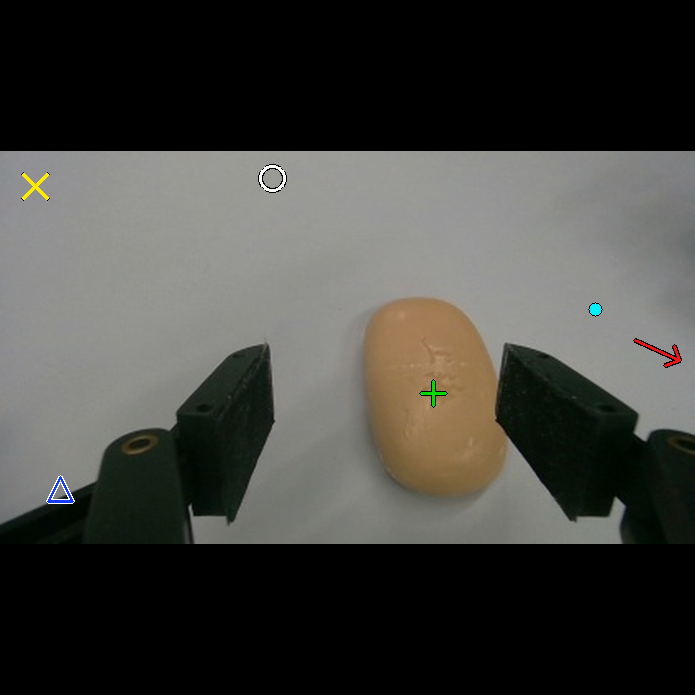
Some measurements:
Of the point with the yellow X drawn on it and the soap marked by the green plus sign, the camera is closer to the soap marked by the green plus sign.
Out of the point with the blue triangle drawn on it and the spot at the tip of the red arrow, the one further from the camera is the spot at the tip of the red arrow.
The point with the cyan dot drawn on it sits 8.0 in from the camera.
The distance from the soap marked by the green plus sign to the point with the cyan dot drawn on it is 5.2 in.
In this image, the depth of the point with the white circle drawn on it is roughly 9.9 in.
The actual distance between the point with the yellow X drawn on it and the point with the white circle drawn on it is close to 6.1 in.
